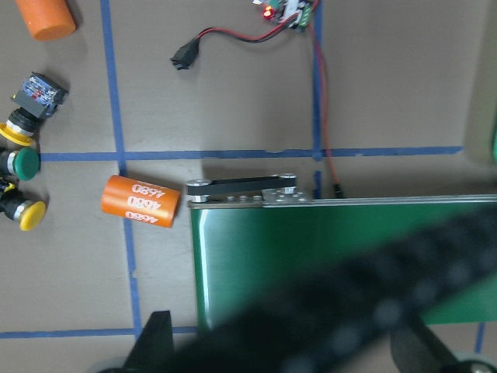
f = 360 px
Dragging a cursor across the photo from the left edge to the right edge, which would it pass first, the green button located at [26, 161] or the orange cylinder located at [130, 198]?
the green button
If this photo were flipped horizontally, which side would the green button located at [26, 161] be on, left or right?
right
